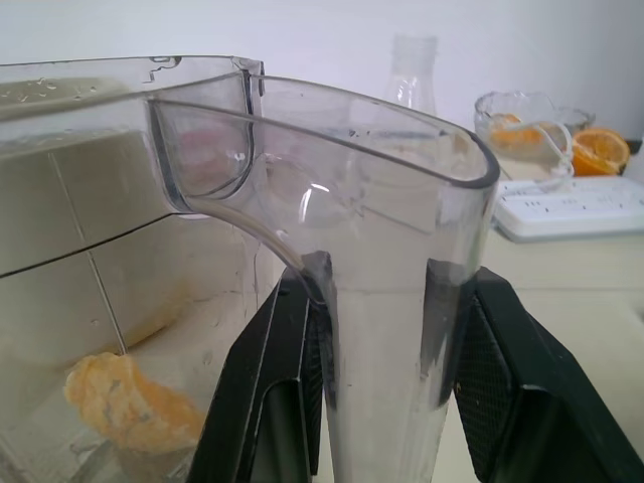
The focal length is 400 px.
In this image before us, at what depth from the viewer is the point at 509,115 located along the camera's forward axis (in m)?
0.595

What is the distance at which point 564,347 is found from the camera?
0.209ft

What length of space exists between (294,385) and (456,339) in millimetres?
35

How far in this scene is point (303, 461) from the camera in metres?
0.067

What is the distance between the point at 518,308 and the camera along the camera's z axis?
0.070 metres

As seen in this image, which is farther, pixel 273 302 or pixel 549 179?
pixel 549 179

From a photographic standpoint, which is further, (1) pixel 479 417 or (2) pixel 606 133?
(2) pixel 606 133

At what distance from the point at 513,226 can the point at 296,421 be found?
0.368 m

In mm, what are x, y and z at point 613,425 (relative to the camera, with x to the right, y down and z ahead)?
(42, 26, 55)

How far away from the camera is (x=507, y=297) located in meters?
0.072

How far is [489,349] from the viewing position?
0.065 metres

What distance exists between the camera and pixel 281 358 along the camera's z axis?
0.206 feet

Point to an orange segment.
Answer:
(126, 404)

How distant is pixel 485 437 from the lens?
2.64 inches

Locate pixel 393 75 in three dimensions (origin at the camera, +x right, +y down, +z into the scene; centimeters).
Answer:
(8.5, -18.3, 43.5)

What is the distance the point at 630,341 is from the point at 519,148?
0.347 metres
